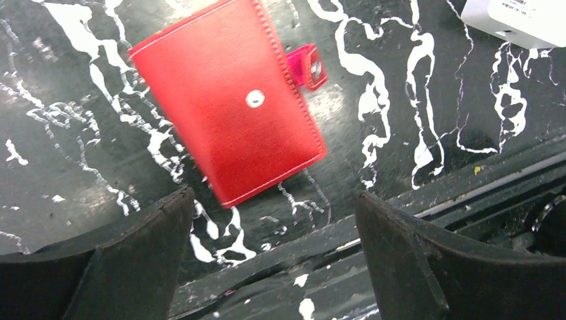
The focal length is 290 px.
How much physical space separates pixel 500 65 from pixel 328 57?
129mm

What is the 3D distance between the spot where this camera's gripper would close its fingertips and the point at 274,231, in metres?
0.073

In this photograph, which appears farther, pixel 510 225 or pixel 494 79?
pixel 510 225

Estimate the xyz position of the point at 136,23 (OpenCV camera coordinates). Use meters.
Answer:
(-0.079, -0.078, 0.159)

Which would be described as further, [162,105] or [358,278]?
[358,278]

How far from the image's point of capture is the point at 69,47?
0.516ft

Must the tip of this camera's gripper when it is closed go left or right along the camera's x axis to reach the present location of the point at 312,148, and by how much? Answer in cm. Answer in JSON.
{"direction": "right", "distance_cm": 2.4}

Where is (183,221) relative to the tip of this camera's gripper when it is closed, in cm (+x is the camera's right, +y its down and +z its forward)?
(-4.1, 1.0, -1.5)

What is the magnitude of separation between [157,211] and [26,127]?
0.399 ft

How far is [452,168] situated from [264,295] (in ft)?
0.594

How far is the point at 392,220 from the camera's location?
0.103 metres

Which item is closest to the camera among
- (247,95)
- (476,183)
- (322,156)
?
(247,95)

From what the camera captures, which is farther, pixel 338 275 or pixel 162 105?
pixel 338 275

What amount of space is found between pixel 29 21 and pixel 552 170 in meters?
0.387

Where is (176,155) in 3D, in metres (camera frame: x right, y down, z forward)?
(-0.065, -0.005, 0.185)

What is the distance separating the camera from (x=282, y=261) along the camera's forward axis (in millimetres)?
230

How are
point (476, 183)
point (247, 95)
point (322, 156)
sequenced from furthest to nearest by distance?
point (476, 183), point (322, 156), point (247, 95)

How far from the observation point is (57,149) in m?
0.172

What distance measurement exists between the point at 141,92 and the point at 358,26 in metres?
0.139

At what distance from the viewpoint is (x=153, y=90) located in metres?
0.158

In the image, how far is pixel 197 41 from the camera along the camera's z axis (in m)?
0.148

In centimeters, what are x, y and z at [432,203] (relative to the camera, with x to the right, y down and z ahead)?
(12.5, 3.3, 23.2)

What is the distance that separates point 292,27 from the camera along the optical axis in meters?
0.173

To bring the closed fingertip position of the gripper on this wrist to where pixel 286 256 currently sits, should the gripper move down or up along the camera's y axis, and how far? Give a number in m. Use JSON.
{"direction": "down", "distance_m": 0.056}

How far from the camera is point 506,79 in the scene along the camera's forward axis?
0.207m

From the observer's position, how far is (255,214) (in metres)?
0.208

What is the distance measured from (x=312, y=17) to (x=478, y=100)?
0.452ft
